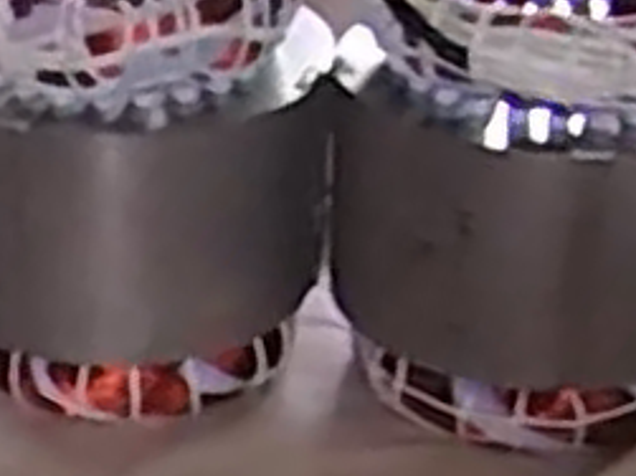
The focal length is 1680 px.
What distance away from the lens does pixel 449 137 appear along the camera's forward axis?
54.9 cm

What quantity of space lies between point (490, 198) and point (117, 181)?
0.12m

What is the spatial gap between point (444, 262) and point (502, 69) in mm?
68

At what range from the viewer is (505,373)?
22.76 inches

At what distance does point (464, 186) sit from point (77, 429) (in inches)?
6.86

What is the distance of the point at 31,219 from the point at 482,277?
15.2 cm

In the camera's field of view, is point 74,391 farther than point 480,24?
Yes

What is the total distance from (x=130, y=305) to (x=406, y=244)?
0.327 feet

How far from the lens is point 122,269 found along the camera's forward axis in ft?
1.91

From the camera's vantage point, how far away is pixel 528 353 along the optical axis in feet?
1.88

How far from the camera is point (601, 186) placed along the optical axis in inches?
21.34

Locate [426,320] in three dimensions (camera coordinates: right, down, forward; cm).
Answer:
(3.7, 2.8, 57.7)

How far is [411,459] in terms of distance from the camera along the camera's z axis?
0.60m

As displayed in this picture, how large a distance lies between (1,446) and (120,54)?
154 millimetres

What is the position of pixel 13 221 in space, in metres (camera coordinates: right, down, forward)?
(-0.102, -0.005, 0.569)

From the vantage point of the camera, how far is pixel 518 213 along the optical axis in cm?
54.3

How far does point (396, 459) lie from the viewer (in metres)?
0.60

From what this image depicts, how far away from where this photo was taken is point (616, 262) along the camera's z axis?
1.849 feet

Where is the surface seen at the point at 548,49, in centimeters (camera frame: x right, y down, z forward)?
(7.2, -5.9, 52.6)

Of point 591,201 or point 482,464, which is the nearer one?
point 591,201
